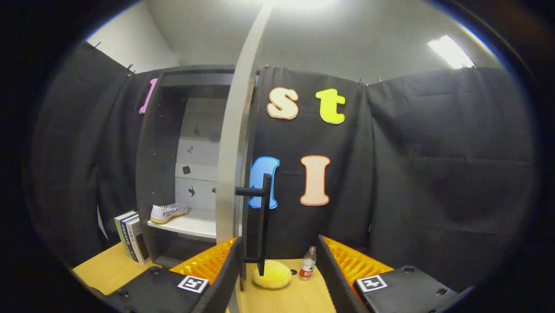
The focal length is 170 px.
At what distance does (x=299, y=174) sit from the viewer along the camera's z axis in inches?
32.37

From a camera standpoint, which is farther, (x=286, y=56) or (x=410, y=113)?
(x=286, y=56)

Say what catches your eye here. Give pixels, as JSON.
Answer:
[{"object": "door", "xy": [231, 158]}]

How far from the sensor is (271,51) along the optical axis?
1.429 metres

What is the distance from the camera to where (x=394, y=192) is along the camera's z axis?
734 mm

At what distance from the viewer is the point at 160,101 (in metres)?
0.477

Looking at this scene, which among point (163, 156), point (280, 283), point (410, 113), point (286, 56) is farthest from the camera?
point (286, 56)

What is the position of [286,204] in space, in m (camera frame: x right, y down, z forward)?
(0.042, 0.261, 0.799)

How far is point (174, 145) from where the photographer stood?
0.674 metres

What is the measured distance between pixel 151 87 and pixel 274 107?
854 millimetres

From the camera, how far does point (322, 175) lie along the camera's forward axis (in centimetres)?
83.3

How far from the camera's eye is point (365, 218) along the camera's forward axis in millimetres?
812

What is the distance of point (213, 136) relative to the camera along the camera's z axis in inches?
29.95

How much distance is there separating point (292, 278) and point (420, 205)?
718mm

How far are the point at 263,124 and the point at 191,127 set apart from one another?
0.353 metres

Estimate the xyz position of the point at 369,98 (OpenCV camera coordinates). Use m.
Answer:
(0.570, -0.431, 0.923)

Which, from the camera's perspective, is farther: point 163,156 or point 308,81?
point 308,81

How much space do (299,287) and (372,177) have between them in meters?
0.721
